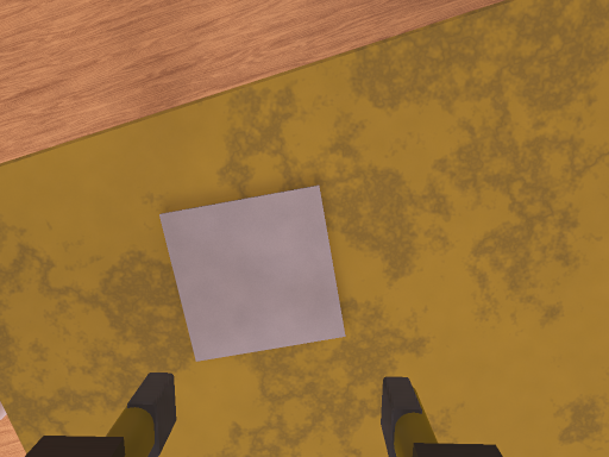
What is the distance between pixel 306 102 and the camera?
0.770ft

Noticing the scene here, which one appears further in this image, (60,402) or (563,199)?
(60,402)

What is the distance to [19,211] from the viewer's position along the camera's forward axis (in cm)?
24.7

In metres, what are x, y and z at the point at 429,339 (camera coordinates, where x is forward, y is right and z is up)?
(0.262, 0.077, -0.068)

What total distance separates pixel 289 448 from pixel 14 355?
18.2 centimetres

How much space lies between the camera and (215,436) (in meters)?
0.275

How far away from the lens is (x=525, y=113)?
23.6cm

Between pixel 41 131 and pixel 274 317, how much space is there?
37.11 inches

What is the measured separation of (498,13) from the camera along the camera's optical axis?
226mm

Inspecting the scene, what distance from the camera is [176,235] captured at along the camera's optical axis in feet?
0.807

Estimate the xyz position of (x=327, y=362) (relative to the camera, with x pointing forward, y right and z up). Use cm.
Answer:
(26.5, 1.4, -8.3)

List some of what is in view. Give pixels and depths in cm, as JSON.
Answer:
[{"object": "tile", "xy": [255, 273], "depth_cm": 25.0}]

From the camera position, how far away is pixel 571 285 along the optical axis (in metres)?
0.255

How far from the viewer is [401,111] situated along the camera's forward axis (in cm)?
23.6

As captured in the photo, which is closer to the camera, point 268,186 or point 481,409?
point 268,186

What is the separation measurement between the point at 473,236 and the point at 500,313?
0.170ft

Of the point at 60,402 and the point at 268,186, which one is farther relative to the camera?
the point at 60,402

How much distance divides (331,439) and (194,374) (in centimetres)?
9.8
